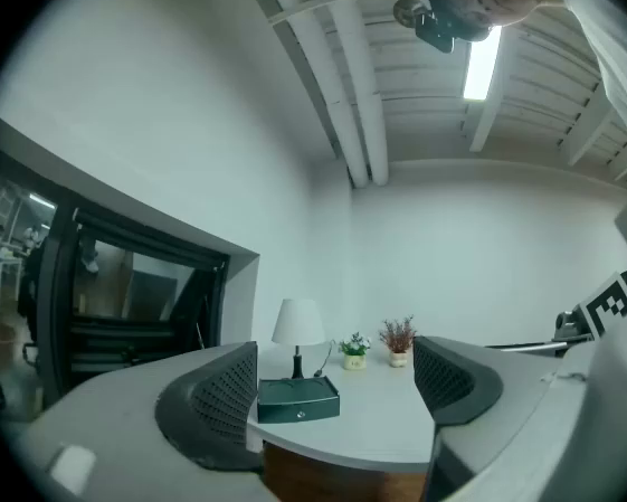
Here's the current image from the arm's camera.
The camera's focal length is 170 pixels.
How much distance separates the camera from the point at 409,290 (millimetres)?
Roughly 1288 millimetres.
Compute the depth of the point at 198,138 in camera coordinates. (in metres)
Depth: 0.615 metres.
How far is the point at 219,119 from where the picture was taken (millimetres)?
The point at 219,119 sits about 700 millimetres away.
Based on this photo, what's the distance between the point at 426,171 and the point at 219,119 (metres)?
Just about 1.852 metres.
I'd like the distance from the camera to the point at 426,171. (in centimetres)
The point at 426,171 sits about 145.7 centimetres away.
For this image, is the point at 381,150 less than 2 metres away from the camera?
Yes
